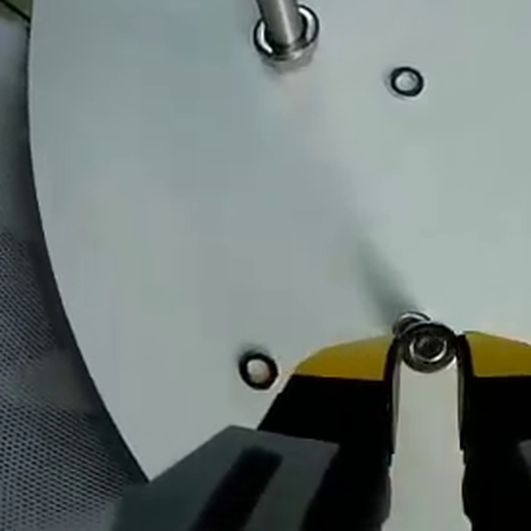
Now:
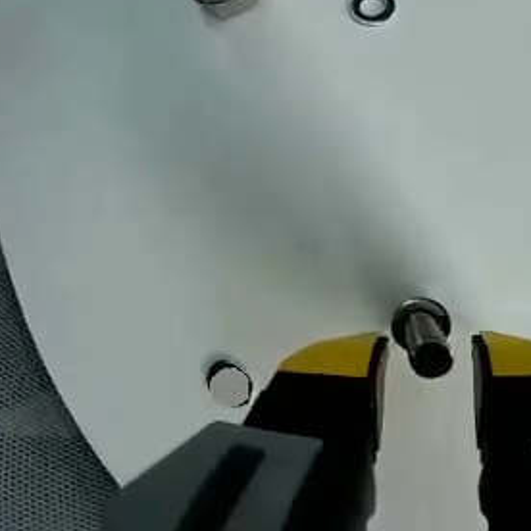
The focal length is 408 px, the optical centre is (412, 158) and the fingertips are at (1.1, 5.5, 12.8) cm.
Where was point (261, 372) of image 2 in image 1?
[284, 366]
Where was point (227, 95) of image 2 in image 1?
[280, 138]
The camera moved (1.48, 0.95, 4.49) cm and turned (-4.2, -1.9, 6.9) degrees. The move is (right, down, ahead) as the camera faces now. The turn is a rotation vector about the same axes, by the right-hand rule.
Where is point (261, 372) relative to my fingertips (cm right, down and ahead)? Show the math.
In image 1: (284, 366)
Lens distortion: too large to triangulate
Depth ≈ 12.8 cm
Right of the camera ≈ -5.6 cm
Down from the camera ≈ 7.9 cm
From the fingertips = (right, down, depth) - fingertips = (-5.6, 7.9, 12.8) - (1.1, 5.5, 12.8) = (-6.7, 2.4, 0.0) cm
Would the fingertips close on that exact spot? no
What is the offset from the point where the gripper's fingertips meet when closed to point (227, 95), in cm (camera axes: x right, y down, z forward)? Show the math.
In image 1: (280, 138)
Lens distortion: too large to triangulate
Depth ≈ 15.5 cm
Right of the camera ≈ -7.7 cm
Down from the camera ≈ -2.6 cm
From the fingertips = (right, down, depth) - fingertips = (-7.7, -2.6, 15.5) - (1.1, 5.5, 12.8) = (-8.8, -8.1, 2.7) cm
Would the fingertips close on that exact spot? no
